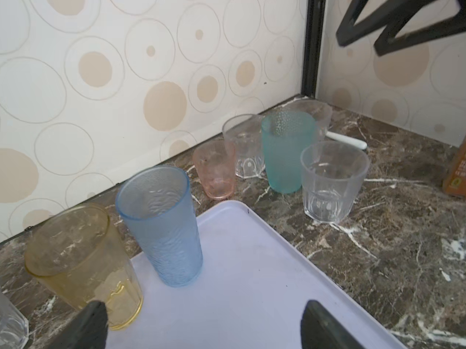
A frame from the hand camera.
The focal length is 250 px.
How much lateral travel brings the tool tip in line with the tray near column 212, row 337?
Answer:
The lateral move that lines the hand up with the tray near column 212, row 337 is 1.2 cm right.
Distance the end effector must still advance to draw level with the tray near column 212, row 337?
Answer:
The forward offset of the tray near column 212, row 337 from the gripper's fingertips along the tool axis is 11.2 cm.
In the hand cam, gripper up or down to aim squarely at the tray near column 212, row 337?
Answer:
In this camera frame, the fingers aim at the tray near column 212, row 337 once they move down.
